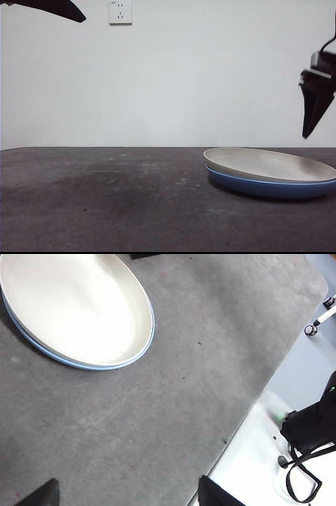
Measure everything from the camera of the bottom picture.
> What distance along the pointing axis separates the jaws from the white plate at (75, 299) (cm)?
~35.8 cm
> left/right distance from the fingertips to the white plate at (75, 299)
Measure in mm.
75 mm left
